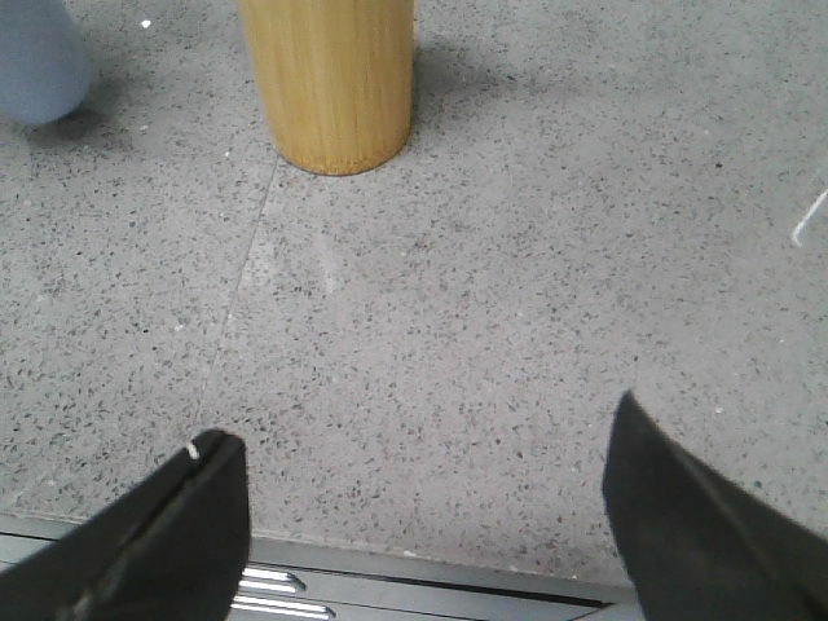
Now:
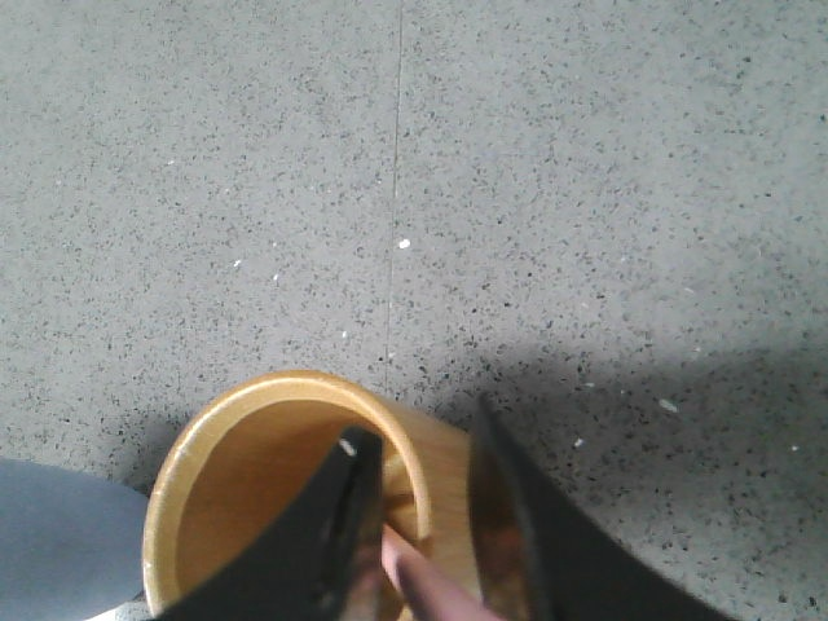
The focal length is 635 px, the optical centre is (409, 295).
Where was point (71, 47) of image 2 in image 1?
out of view
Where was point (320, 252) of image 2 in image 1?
out of view
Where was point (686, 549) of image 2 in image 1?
[509, 145]
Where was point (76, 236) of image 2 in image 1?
out of view
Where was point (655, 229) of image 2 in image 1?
[519, 0]
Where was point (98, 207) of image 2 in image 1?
out of view
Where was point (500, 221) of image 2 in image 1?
out of view
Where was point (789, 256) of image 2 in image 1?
[595, 24]
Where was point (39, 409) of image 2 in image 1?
out of view
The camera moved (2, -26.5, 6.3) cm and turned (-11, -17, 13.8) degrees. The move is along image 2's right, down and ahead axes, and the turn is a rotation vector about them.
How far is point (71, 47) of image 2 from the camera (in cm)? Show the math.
In image 1: out of view, so can't triangulate
Depth by eye: about 48.6 cm
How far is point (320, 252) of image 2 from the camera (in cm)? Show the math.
In image 1: out of view, so can't triangulate
Depth by eye: about 34.3 cm
